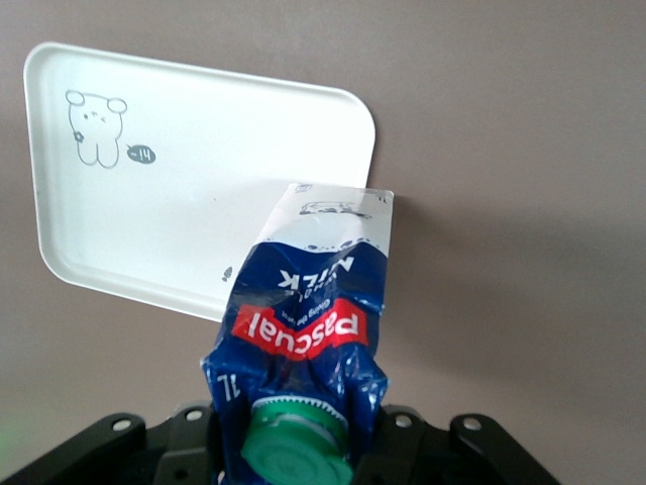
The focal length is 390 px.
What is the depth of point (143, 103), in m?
0.331
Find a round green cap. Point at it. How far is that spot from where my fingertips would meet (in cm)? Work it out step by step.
Where the fingertips would meet: at (299, 386), depth ≈ 16.4 cm
Round green cap: at (295, 445), depth ≈ 9.9 cm
Forward = object depth - fingertip depth = 9.9 - 16.4 = -6.5 cm
Right of the fingertips ≈ 0.3 cm
Down from the fingertips ≈ -0.9 cm
Straight-line distance = √(forward² + right² + down²) = √((-6.5)² + 0.3² + (-0.9)²) = 6.6 cm
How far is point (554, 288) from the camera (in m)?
0.314
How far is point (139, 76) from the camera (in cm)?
32.5
